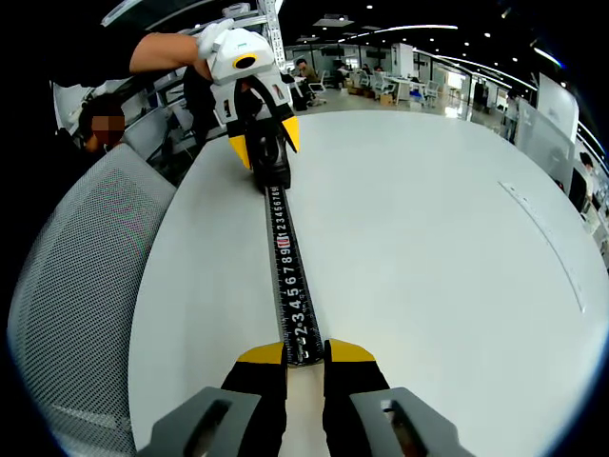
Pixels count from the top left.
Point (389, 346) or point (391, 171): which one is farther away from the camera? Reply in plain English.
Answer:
Between point (389, 346) and point (391, 171), the greater distance from the camera belongs to point (391, 171).
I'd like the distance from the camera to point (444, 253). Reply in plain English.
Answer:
Point (444, 253) sits 0.153 m from the camera.
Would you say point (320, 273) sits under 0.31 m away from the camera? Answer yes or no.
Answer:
Yes.
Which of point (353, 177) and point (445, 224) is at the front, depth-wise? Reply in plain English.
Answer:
Looking at point (353, 177) and point (445, 224), what sits nearer the lens is point (445, 224).
